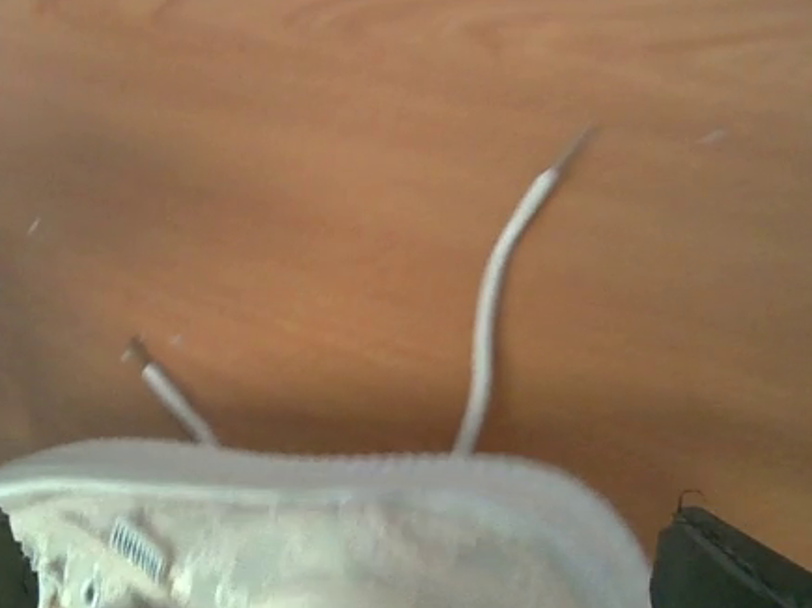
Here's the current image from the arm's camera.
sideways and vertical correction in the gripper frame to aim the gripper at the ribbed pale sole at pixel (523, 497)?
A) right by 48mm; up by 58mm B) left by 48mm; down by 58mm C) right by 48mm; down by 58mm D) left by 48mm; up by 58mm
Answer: C
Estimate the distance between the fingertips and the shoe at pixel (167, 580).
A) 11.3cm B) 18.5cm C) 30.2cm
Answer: A
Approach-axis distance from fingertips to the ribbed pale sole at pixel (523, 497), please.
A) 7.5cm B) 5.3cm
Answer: A
